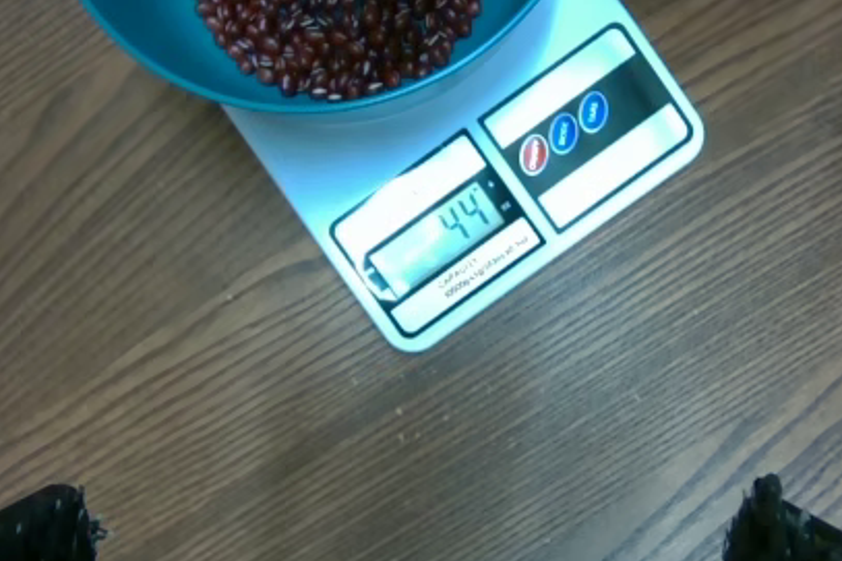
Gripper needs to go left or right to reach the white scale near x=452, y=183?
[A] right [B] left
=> A
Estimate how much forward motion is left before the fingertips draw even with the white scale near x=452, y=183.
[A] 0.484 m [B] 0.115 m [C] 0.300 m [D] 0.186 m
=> D
